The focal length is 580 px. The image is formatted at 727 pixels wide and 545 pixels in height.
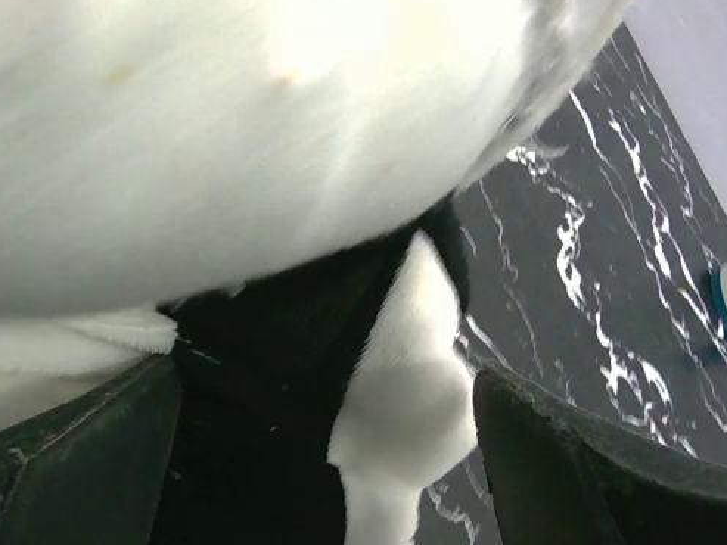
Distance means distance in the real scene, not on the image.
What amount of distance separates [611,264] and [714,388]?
0.339 ft

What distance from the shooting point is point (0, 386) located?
0.406 ft

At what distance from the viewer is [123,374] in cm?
12.7

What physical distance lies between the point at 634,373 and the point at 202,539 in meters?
0.237

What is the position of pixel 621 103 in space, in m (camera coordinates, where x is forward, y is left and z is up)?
(0.408, -0.176, 0.115)

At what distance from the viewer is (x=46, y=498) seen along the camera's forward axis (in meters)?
0.080

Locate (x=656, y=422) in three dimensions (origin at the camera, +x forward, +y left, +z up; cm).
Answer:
(29.0, -14.6, -7.5)

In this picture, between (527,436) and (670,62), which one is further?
(670,62)

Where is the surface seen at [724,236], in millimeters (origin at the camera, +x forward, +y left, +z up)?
(439, -266, 26)

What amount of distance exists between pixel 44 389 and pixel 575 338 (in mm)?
225

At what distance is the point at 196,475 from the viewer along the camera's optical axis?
13.9cm

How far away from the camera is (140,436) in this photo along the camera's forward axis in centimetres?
12.1

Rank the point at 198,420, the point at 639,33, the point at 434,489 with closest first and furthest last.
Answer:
1. the point at 198,420
2. the point at 434,489
3. the point at 639,33

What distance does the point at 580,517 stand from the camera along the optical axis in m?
0.086

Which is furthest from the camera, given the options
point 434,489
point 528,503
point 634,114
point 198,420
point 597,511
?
point 634,114

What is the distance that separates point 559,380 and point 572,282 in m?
0.058

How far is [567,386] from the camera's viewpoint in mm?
255

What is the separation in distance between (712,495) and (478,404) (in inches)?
3.24

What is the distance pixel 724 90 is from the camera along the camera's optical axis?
1.608ft

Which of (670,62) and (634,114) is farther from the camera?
(670,62)

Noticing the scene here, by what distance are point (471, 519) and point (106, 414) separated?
0.137 metres

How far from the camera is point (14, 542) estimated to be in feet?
0.236

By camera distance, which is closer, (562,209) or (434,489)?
(434,489)
